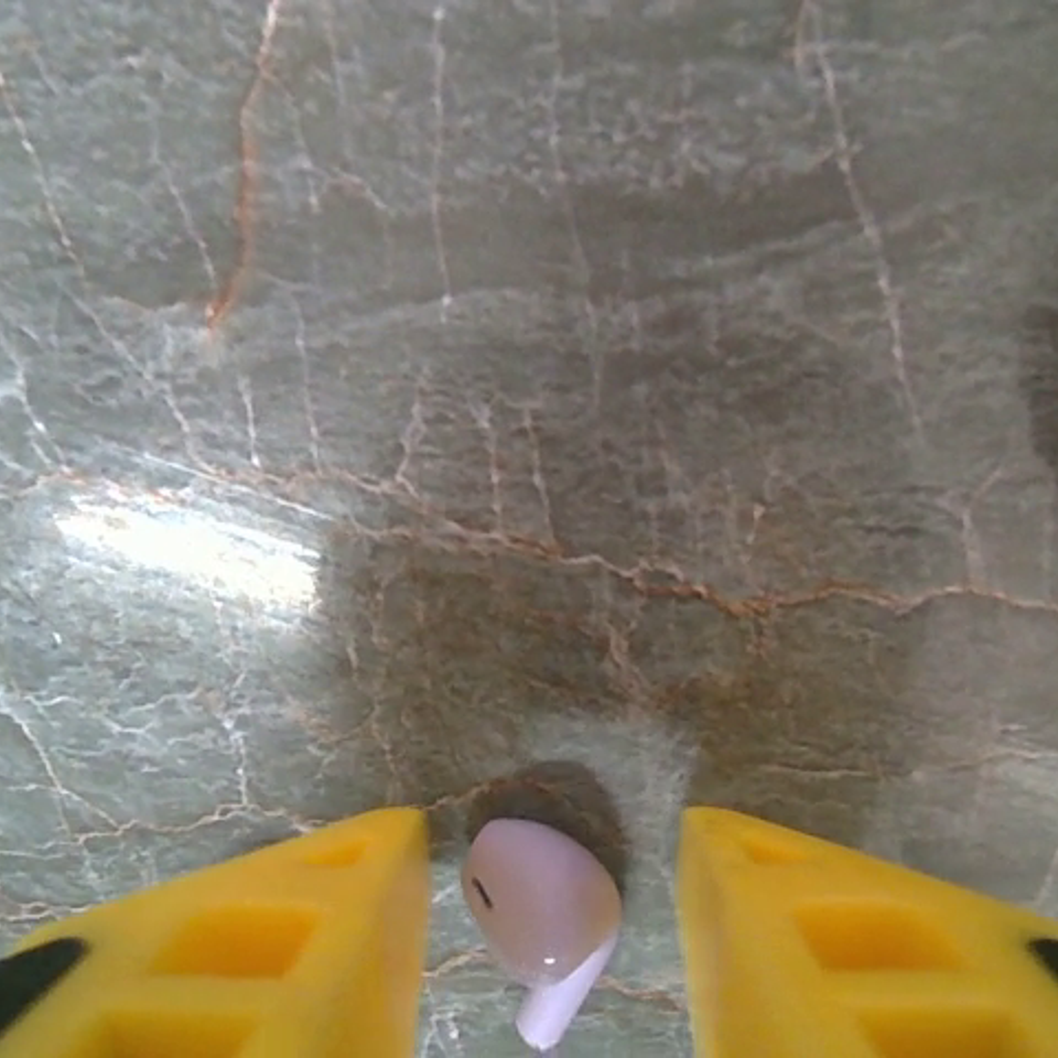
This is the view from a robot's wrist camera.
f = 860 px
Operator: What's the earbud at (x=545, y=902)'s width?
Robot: About 0.6 inches.
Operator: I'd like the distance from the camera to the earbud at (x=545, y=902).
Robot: About 3.4 inches.
